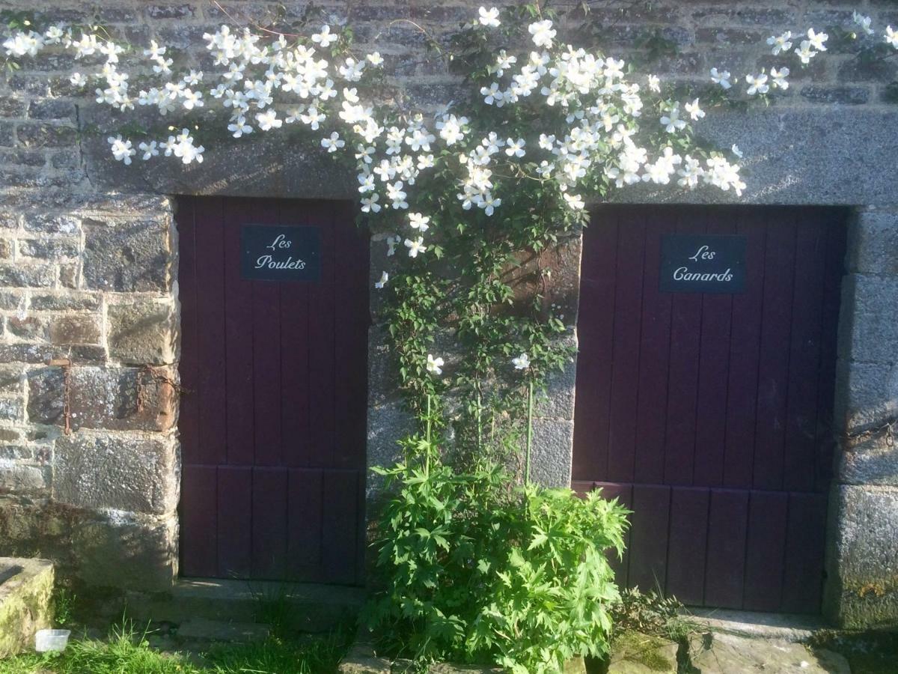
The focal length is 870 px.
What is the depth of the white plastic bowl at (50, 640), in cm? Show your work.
Opposite edges: (34, 641), (68, 640)
Physical size ≈ 15.3 cm
Apparent size = √((68 − 34)² + (641 − 640)²) = 34 px
Depth = focal length × physical size / apparent size = 870 × 15.3 / 34 = 391.5 cm
